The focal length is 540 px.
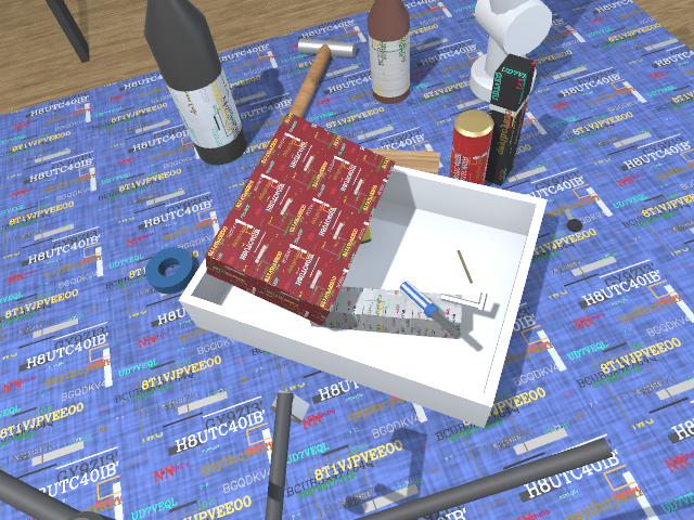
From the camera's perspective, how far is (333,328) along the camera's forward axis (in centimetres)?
72.3

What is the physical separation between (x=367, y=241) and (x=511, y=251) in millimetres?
206

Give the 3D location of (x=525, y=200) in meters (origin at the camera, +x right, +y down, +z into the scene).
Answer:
(0.238, -0.079, 0.720)

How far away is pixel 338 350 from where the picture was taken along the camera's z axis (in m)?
0.63

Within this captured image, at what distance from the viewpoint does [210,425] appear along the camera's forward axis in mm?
670

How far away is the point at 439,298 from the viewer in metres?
0.68

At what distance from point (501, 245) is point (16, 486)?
681mm

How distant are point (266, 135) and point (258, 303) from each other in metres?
0.34

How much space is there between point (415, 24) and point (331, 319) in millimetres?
694

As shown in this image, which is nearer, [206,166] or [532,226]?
[532,226]

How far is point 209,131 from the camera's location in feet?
2.82

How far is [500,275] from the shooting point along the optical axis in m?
0.74

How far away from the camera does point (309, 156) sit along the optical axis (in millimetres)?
701

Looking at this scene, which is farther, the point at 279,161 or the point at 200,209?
the point at 200,209

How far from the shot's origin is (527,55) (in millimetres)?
1001

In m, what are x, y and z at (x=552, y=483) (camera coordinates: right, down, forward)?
(0.227, 0.247, 0.595)

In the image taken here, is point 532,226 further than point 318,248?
Yes

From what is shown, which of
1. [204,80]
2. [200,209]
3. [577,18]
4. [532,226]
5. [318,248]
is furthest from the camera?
[577,18]

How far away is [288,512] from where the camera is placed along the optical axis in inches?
23.81

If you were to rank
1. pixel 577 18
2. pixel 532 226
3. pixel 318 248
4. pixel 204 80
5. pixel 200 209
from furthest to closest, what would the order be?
pixel 577 18
pixel 200 209
pixel 204 80
pixel 532 226
pixel 318 248

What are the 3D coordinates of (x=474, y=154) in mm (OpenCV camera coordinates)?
(176, -146, 746)

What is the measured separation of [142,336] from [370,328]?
31.8 centimetres

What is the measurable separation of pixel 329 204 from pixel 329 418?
26.6cm
